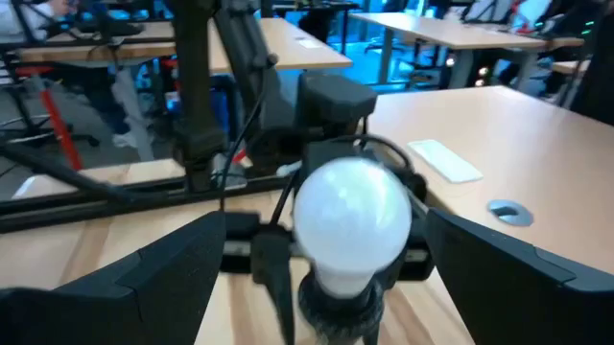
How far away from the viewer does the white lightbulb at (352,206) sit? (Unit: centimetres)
14.2cm
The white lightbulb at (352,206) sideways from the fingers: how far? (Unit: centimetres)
right: 1.1cm
